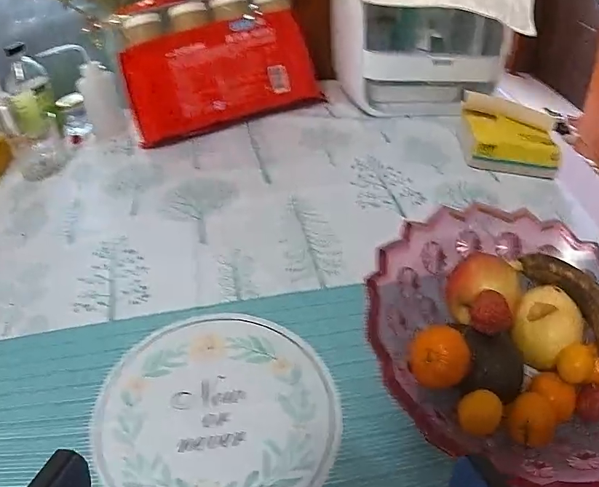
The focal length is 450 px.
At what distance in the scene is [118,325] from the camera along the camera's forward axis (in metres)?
0.39

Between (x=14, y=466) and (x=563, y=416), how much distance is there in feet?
1.46

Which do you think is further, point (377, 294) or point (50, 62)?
point (50, 62)

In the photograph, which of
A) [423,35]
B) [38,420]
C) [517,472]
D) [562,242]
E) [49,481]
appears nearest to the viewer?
[49,481]

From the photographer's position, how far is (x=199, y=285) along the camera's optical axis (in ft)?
1.40

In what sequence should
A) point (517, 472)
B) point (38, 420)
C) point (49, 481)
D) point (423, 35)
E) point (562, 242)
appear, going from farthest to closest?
point (423, 35) > point (562, 242) > point (38, 420) > point (517, 472) > point (49, 481)

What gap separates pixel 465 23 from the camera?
587 millimetres

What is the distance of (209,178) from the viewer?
0.56 m

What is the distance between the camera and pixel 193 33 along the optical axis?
57.5 centimetres

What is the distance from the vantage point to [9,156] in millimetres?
662

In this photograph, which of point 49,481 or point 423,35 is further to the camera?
point 423,35

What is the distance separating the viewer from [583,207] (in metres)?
0.52

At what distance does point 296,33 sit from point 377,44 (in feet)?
0.43

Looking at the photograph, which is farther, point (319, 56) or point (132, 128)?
point (319, 56)

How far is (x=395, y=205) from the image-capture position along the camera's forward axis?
51.0 centimetres

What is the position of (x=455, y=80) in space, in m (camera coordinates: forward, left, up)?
(0.621, -0.235, 0.254)

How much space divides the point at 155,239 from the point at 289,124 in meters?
0.29

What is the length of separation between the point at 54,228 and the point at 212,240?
220 millimetres

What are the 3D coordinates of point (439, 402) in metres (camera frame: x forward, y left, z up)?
(0.297, -0.103, -0.111)

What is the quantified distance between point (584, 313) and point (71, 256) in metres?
0.52

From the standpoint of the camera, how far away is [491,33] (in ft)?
1.97

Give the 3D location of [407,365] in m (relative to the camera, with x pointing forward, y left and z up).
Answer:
(0.302, -0.078, -0.084)

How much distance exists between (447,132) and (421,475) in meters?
0.51
